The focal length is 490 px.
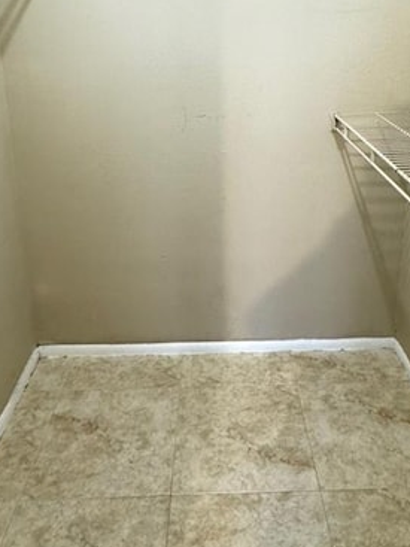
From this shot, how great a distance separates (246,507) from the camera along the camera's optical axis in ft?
5.00

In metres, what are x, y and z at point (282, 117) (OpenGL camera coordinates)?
(0.27, 0.55, -1.61)

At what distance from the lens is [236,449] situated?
5.52ft

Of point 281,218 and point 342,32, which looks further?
point 281,218

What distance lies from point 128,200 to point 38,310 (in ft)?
1.89

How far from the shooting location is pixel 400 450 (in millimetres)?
1662

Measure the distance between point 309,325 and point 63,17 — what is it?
4.74 feet

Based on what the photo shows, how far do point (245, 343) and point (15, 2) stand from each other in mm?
1489

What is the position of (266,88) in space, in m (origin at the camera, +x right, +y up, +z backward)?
(0.21, 0.64, -1.56)

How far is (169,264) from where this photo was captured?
6.23 feet

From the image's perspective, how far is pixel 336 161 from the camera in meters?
1.69

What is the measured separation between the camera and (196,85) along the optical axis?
1.56m

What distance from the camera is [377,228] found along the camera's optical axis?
1.82 meters

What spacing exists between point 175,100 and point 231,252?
1.98 feet

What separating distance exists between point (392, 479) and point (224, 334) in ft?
2.43

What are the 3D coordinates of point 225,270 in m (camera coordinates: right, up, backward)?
(0.08, 0.04, -1.91)

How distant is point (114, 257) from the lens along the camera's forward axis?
1.89 metres

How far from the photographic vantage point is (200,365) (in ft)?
6.62

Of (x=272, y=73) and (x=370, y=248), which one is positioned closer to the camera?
(x=272, y=73)

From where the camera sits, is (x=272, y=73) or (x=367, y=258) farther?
(x=367, y=258)

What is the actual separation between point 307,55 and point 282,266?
0.78m
